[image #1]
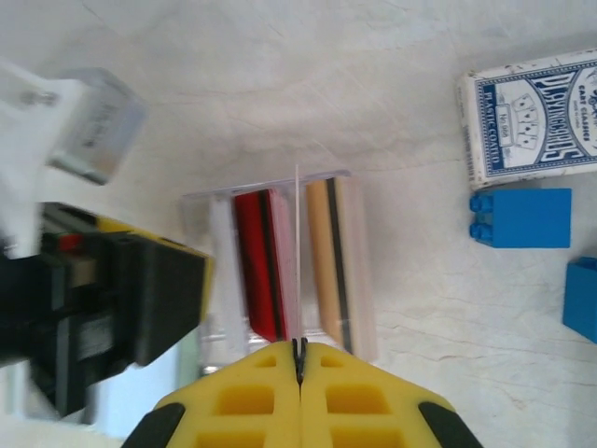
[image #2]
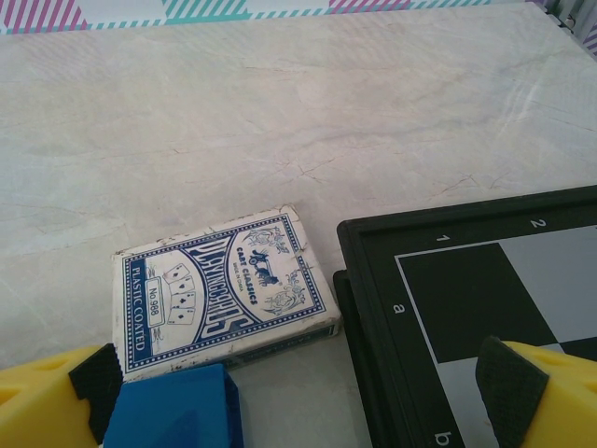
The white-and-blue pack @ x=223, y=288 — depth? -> The camera is 15.7 centimeters from the white-and-blue pack @ x=223, y=288.
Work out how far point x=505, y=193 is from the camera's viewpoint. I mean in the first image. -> That's 19.5 centimeters.
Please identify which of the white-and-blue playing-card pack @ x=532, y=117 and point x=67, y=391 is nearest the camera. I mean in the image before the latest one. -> Closer: point x=67, y=391
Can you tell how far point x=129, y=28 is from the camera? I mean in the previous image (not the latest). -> Point x=129, y=28 sits about 25.8 centimeters away.
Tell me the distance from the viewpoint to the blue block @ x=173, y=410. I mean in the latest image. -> Maybe 11.6 centimeters.
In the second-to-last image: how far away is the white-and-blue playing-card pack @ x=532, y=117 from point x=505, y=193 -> That's roughly 4.7 centimeters.
